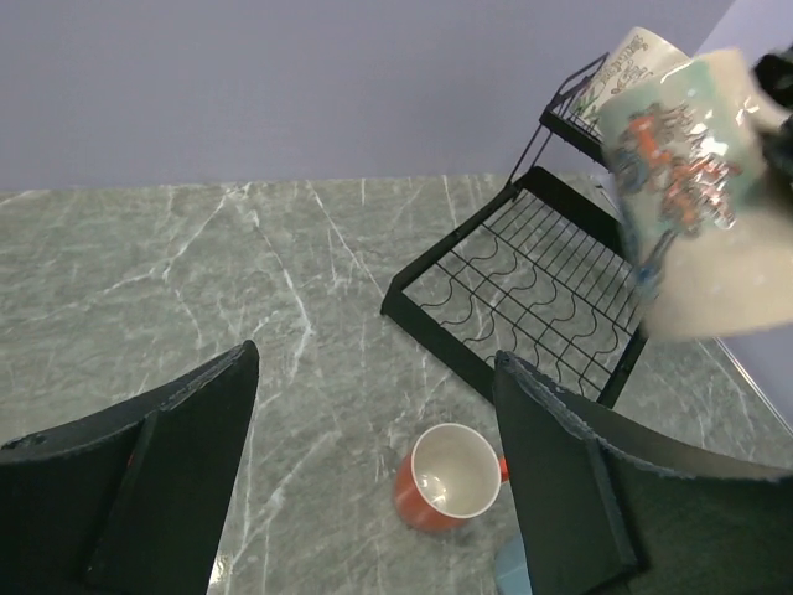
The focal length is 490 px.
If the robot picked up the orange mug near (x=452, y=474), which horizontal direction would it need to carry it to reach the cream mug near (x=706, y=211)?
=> Right
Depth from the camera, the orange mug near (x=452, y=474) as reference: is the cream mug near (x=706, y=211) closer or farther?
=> Closer
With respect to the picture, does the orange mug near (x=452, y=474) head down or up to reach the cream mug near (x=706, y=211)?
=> Up
